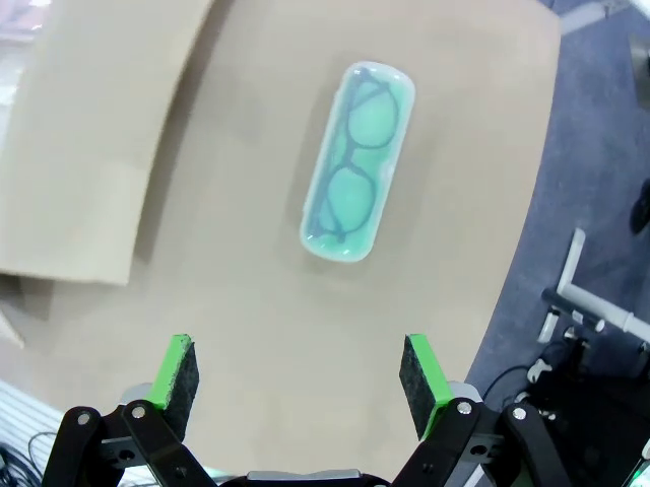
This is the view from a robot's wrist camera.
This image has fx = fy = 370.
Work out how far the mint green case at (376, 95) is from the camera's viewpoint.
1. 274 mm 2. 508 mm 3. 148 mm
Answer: 1.
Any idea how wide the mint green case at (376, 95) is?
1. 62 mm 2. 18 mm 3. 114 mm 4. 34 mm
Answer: 1.
